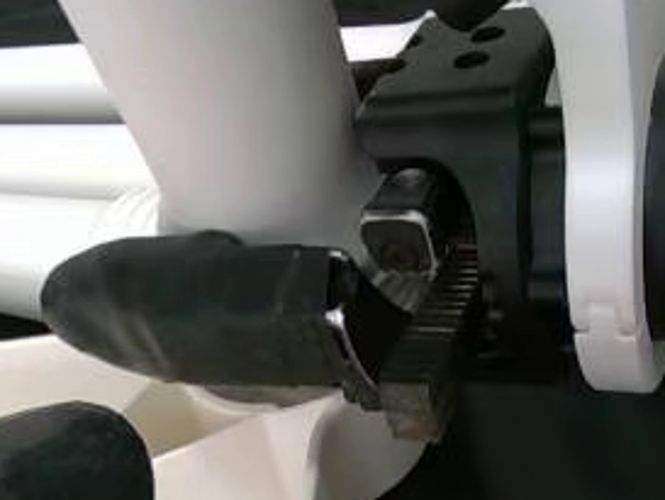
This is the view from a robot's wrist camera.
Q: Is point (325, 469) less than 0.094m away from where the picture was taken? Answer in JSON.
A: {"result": false}
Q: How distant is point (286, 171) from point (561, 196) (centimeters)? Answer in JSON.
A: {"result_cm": 4.7}
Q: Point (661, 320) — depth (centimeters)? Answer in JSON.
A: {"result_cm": 15.4}
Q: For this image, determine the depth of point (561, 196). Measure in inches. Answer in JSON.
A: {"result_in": 6.1}
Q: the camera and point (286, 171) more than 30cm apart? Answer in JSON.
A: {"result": false}
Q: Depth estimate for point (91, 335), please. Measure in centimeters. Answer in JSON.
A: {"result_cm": 17.7}
